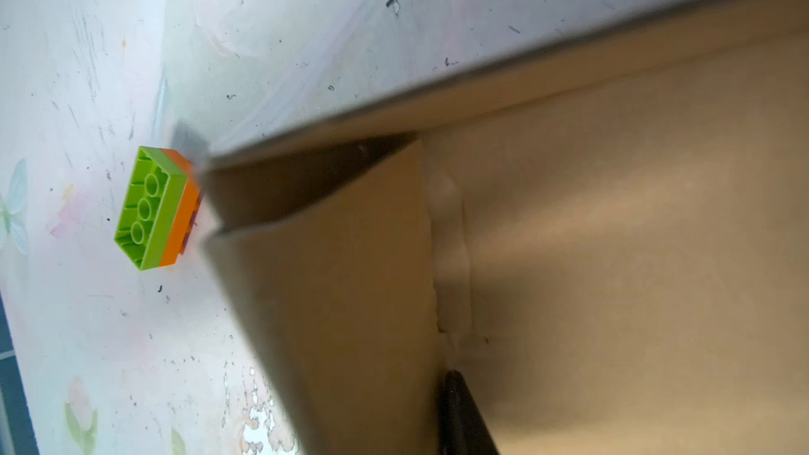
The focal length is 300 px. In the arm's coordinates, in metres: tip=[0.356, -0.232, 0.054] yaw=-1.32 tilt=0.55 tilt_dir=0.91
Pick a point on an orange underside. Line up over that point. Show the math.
Orange underside: at (190, 201)
Where the gripper would land: (453, 323)
Error right in the image ≈ -0.168 m
Error up in the image ≈ 0.052 m
Image right, in the arm's axes = (cos(yaw), sin(yaw)) = (cos(-1.32), sin(-1.32)) = (0.248, -0.969)
Image up, in the arm's axes = (-sin(yaw), cos(yaw)) = (0.969, 0.248)
Move = error right * image right + error up * image up = -0.168 * (0.248, -0.969) + 0.052 * (0.969, 0.248) = (0.009, 0.176) m
Target = tip + move = (0.356, -0.232) + (0.009, 0.176) = (0.365, -0.056) m
Distance to move = sqrt(0.009^2 + 0.176^2) = 0.176 m
Lined up to begin with (within 0.02 m)? 0.176 >= 0.02, so no
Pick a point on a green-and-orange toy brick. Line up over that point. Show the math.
Green-and-orange toy brick: at (163, 195)
Where the gripper would land: (453, 323)
Error right in the image ≈ -0.167 m
Error up in the image ≈ 0.055 m
Image right, in the arm's axes = (cos(yaw), sin(yaw)) = (cos(-1.32), sin(-1.32)) = (0.248, -0.969)
Image up, in the arm's axes = (-sin(yaw), cos(yaw)) = (0.969, 0.248)
Move = error right * image right + error up * image up = -0.167 * (0.248, -0.969) + 0.055 * (0.969, 0.248) = (0.012, 0.175) m
Target = tip + move = (0.356, -0.232) + (0.012, 0.175) = (0.368, -0.057) m
Distance to move = sqrt(0.012^2 + 0.175^2) = 0.175 m
Lined up to begin with (within 0.02 m)? 0.175 >= 0.02, so no
